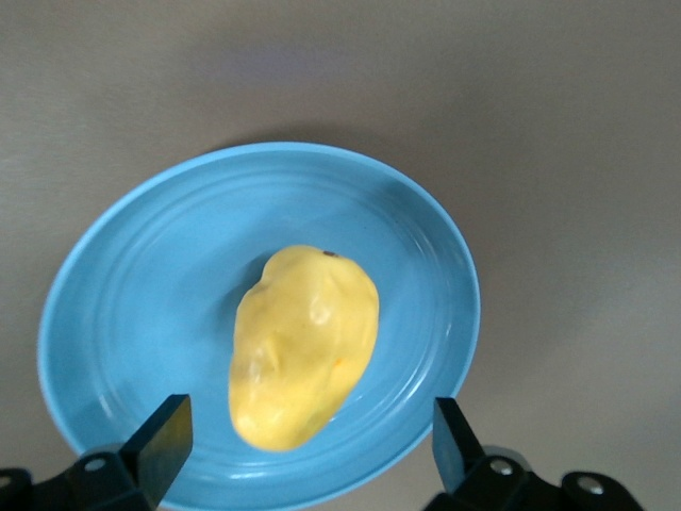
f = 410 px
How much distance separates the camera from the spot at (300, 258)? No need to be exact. ~17 cm
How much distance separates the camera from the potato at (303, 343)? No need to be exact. ~16 cm
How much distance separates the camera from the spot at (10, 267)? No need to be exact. ~18 cm
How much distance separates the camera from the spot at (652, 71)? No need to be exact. ~22 cm
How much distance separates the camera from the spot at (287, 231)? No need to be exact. ~19 cm
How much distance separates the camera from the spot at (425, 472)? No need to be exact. ~29 cm
